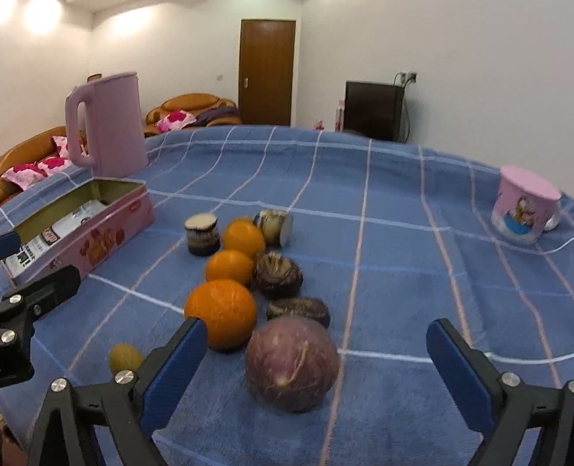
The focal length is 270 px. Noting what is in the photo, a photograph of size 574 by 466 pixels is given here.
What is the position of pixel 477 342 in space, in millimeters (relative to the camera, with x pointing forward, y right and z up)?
(143, 131, -77)

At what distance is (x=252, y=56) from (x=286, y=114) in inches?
46.97

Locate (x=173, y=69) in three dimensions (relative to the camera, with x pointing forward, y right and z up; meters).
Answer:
(3.421, -1.852, 2.563)

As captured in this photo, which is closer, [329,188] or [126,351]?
[126,351]

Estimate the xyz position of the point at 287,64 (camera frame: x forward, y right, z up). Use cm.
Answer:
(384.2, -6.0, 277.0)

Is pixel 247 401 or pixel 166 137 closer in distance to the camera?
pixel 247 401

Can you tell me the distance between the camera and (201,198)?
35.9 cm

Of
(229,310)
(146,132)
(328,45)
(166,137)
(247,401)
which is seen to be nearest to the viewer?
(247,401)

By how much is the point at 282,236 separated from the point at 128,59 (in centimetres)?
475.6

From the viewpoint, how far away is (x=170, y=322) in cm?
17.6

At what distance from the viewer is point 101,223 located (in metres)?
0.230

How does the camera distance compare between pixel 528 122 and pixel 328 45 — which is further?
pixel 328 45

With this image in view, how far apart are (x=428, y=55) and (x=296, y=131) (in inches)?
54.27

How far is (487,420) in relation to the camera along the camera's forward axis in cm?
4.5

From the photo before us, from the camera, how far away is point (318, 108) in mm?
3210

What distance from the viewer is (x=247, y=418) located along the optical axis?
12.0 centimetres

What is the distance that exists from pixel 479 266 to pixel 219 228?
0.281 m

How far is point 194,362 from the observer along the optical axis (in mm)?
96

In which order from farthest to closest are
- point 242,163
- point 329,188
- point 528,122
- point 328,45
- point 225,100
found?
point 225,100 → point 328,45 → point 528,122 → point 242,163 → point 329,188

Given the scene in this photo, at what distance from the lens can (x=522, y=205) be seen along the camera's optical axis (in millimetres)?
247

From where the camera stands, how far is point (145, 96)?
11.467ft

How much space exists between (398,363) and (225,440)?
113 mm

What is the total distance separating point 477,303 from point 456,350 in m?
0.144
